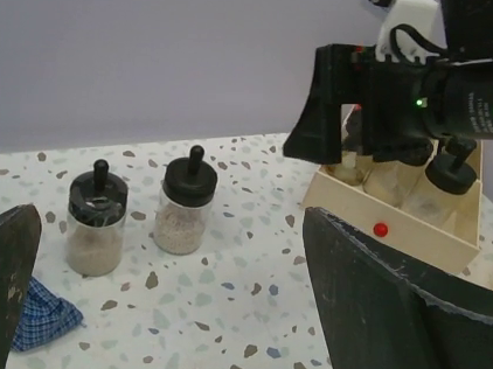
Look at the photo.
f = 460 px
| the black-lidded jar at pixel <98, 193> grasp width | 5.8 centimeters |
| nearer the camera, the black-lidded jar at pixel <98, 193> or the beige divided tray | the black-lidded jar |
